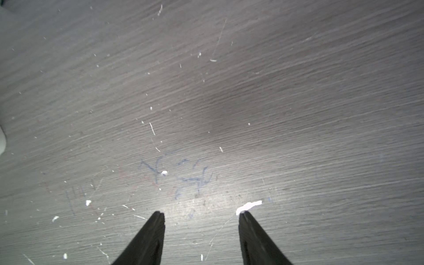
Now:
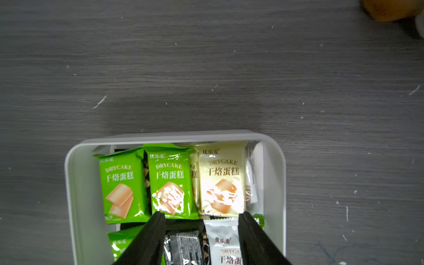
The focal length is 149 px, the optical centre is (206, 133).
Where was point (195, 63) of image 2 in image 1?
[30, 58]
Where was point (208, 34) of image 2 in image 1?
[30, 35]
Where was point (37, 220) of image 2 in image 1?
out of view
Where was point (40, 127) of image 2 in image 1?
out of view
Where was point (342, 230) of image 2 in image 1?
[153, 143]
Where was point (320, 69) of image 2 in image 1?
[97, 27]
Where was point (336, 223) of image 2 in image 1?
[147, 139]
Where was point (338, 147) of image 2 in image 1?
[126, 78]
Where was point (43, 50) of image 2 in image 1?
out of view
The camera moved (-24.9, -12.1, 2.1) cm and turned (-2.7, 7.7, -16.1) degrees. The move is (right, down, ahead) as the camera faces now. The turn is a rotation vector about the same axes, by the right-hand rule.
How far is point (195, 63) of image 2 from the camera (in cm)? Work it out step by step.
Same point in image 1: (30, 58)
Lens distortion: small, but non-square pixels can throw off triangulation
Depth by eye ≈ 16.7 cm
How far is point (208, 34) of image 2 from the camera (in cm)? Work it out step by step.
Same point in image 1: (30, 35)
Lens distortion: small, but non-square pixels can throw off triangulation
Depth by eye ≈ 16.3 cm
